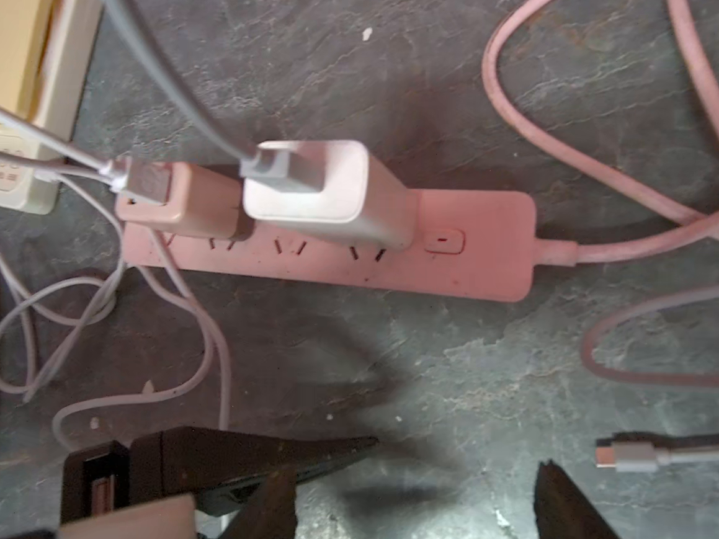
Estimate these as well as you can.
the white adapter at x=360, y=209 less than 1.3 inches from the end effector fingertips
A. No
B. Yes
A.
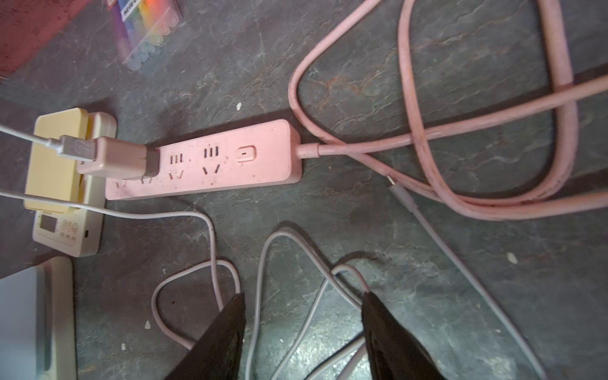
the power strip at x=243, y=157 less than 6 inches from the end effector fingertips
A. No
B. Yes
B.
